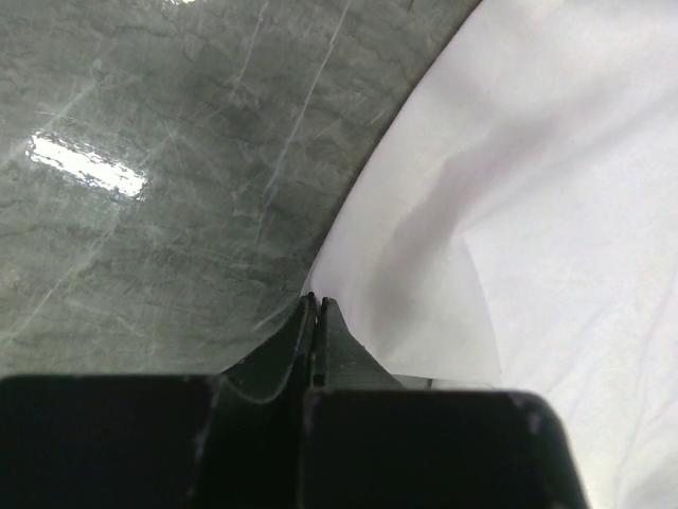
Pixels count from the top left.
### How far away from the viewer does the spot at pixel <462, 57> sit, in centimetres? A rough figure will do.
15 centimetres

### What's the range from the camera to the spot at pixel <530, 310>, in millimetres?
211 millimetres

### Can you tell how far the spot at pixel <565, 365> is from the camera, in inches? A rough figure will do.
9 inches

